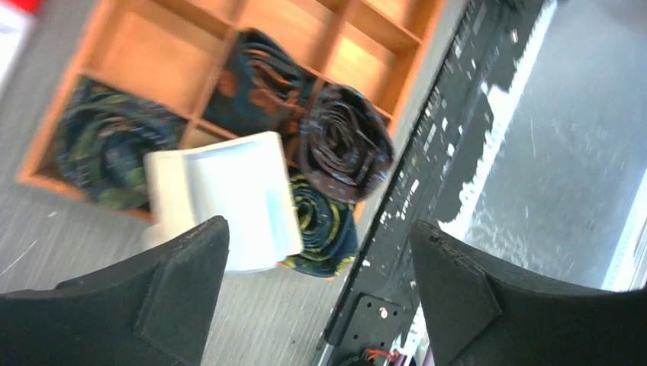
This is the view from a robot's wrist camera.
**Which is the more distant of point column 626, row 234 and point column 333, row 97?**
Probably point column 626, row 234.

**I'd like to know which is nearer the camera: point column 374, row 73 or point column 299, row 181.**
It's point column 299, row 181.

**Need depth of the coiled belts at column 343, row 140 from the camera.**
32.4 cm from the camera.

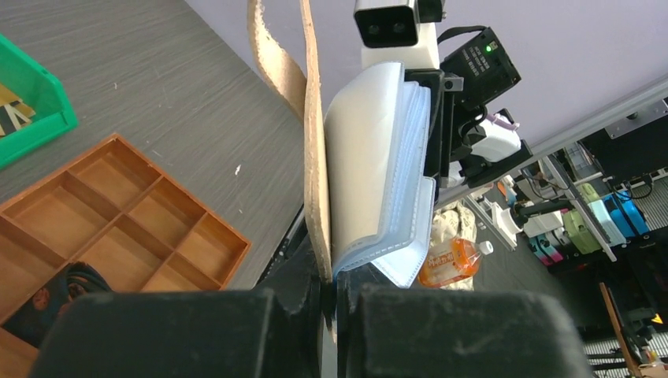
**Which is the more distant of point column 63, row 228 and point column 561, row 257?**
Probably point column 561, row 257.

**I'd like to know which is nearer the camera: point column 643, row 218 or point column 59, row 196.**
It's point column 59, row 196.

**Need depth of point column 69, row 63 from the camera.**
53.3 cm from the camera.

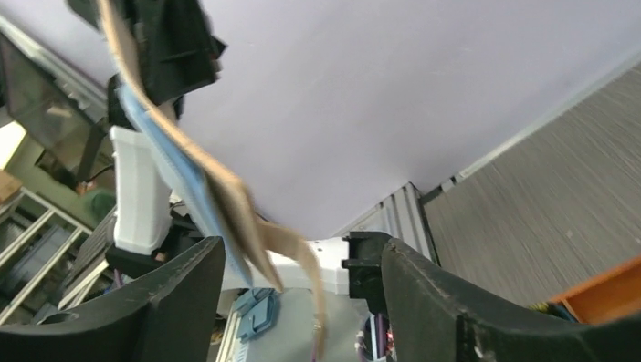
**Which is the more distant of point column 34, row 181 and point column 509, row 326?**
Probably point column 34, row 181.

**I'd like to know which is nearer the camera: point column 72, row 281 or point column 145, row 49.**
It's point column 145, row 49.

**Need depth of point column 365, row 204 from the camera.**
85.2 cm from the camera.

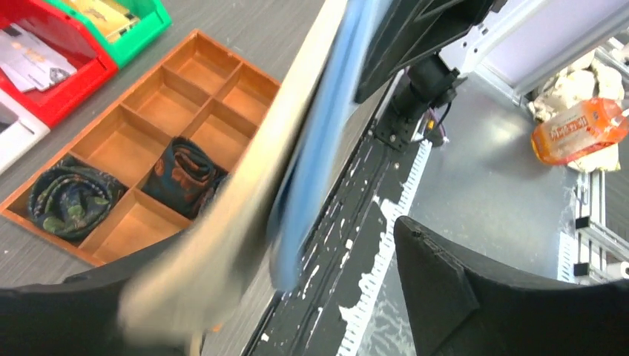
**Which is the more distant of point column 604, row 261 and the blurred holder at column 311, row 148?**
Probably point column 604, row 261.

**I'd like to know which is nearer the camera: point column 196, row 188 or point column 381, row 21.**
It's point column 381, row 21.

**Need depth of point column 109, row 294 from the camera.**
6.4 cm from the camera.

